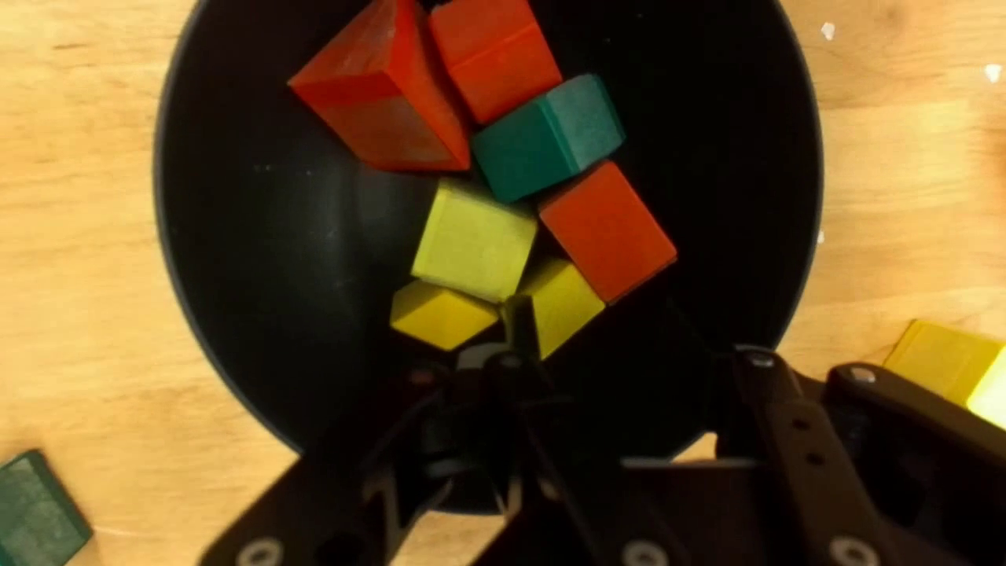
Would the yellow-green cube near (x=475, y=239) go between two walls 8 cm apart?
yes
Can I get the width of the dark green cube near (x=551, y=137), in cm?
2.4 cm
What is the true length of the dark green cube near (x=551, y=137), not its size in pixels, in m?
0.043 m
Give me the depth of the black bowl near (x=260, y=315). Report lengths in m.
0.161 m
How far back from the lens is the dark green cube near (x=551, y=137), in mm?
161 mm
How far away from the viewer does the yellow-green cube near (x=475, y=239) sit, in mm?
179 mm
